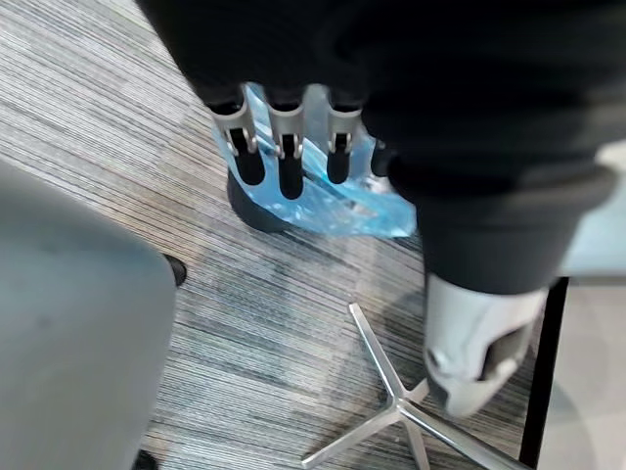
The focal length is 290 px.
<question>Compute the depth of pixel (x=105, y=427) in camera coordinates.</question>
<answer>Around 16.4 cm.</answer>
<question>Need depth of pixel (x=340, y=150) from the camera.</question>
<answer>Roughly 15.3 cm from the viewpoint.</answer>
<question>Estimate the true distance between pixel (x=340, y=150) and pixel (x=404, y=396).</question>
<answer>Roughly 59.7 cm in a straight line.</answer>
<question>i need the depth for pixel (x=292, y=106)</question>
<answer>13.0 cm, roughly.</answer>
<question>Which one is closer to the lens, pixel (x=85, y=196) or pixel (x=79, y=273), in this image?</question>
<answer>It looks like pixel (x=79, y=273) is nearer.</answer>
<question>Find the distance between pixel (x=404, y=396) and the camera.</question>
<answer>Somewhere near 60.2 cm.</answer>
